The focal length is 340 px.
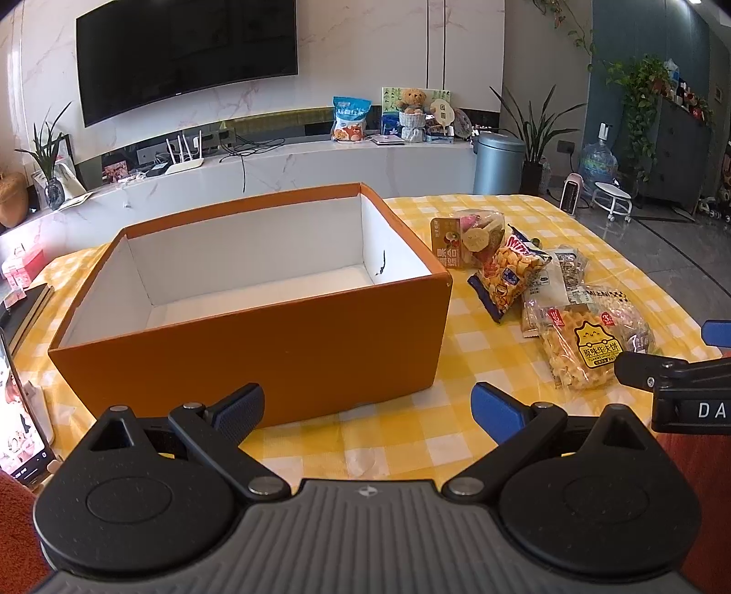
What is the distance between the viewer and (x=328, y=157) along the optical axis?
4.853ft

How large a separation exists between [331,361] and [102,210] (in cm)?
182.2

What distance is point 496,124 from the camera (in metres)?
1.744

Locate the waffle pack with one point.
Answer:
(585,347)

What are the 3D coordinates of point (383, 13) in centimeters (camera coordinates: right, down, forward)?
(8.2, -148.7, 125.3)

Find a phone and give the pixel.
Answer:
(18, 411)

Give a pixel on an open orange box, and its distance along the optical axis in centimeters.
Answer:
[256,338], 20.2 centimeters

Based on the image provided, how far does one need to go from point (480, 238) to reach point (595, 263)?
0.771 ft

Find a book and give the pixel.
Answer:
[23, 306]

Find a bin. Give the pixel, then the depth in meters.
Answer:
[498,165], 1.449 meters

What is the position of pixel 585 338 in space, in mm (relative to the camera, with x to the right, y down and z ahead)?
(210, 31, 281)

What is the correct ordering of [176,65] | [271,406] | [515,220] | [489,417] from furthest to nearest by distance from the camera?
[176,65] → [515,220] → [271,406] → [489,417]

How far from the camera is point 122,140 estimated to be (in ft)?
4.425

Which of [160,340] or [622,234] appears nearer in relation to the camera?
[160,340]

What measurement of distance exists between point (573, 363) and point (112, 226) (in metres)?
1.956

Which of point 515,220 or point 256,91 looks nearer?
point 515,220

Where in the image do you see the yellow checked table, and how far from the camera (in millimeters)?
(411, 439), 252 millimeters

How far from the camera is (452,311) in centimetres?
37.3

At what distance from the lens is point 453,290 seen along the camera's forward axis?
404mm

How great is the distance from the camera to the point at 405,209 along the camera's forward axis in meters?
0.599

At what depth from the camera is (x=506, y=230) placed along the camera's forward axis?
0.416 meters

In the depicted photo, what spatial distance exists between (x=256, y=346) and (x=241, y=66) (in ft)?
5.368

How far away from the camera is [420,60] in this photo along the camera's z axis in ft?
4.764
